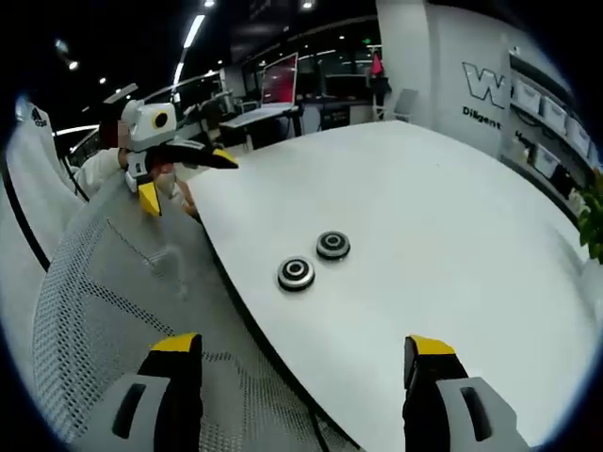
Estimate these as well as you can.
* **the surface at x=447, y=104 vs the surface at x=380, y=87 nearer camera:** the surface at x=447, y=104
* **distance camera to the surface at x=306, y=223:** 0.31 m
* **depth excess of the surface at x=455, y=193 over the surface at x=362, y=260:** 0.10 m
